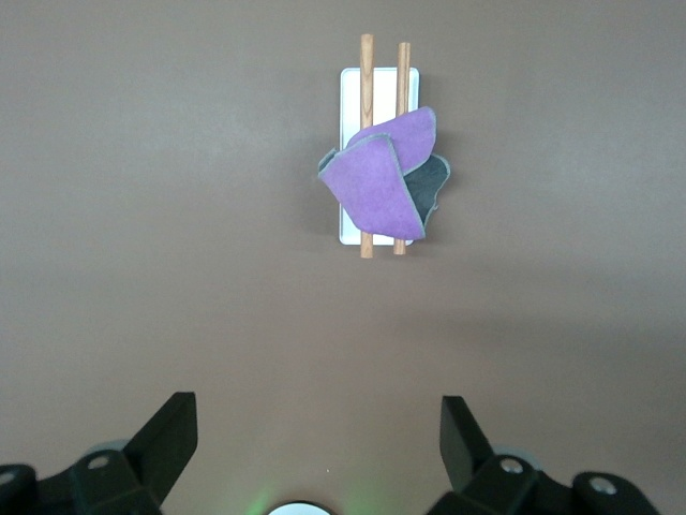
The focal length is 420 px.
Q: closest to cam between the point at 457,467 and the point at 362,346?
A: the point at 457,467
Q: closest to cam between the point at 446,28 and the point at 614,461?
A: the point at 446,28
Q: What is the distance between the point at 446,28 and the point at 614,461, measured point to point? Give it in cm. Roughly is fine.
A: approx. 69 centimetres
